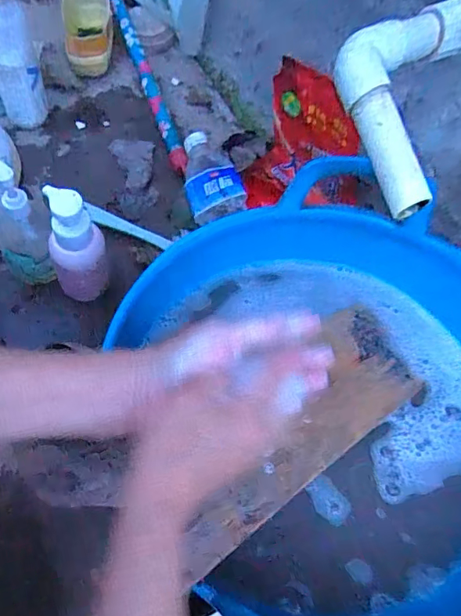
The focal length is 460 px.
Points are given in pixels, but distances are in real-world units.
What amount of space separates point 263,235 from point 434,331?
0.21 m

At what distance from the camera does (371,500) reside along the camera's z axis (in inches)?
16.78

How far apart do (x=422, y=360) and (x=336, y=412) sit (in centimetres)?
13.3

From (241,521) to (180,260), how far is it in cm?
25.6

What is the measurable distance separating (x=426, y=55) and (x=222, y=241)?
0.20 metres

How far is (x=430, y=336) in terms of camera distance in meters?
0.54

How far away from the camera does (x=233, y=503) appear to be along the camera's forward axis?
13.32 inches

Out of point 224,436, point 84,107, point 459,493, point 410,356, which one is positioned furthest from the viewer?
point 84,107

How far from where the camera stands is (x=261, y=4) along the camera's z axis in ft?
2.60

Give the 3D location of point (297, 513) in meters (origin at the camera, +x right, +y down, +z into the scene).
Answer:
(0.060, 0.192, 0.408)

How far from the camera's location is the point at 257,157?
2.559 ft

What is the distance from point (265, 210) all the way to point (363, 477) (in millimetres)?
275

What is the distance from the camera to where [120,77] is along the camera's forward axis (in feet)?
2.76

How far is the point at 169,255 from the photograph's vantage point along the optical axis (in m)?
0.46

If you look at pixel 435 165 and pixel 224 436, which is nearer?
pixel 224 436

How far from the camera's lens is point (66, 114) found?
82.8 centimetres

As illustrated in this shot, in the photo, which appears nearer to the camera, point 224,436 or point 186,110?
point 224,436

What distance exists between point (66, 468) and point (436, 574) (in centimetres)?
33.2

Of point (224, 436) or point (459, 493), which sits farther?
point (459, 493)

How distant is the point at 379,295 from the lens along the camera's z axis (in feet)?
1.81

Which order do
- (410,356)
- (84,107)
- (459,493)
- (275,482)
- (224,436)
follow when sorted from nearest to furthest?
1. (224,436)
2. (275,482)
3. (459,493)
4. (410,356)
5. (84,107)

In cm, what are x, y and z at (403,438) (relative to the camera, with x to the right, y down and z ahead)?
(16.4, 13.4, 46.6)

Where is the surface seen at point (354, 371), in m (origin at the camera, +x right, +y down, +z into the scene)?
(0.117, 0.071, 0.476)
